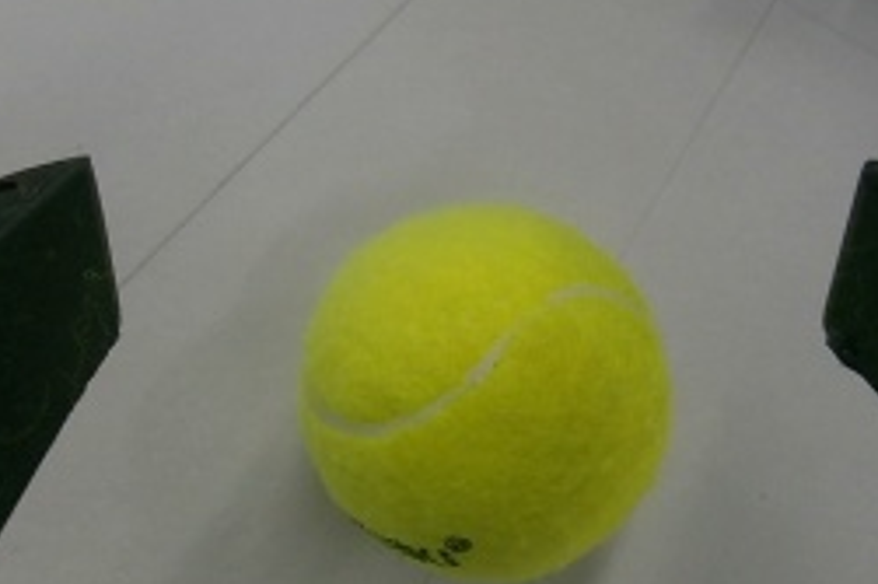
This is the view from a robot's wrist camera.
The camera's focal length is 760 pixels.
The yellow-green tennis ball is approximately 6.2 cm in width.
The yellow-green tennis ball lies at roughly 11.1 cm from the camera.
